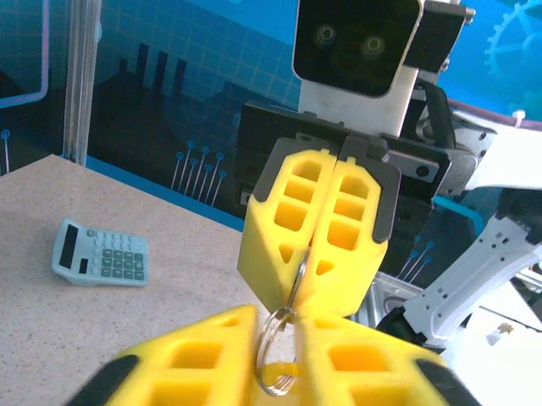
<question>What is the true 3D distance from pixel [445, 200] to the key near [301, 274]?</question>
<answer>72.8 centimetres</answer>
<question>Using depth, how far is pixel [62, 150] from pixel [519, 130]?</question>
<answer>88.0 centimetres</answer>
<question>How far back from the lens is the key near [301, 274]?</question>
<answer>10.0 centimetres</answer>
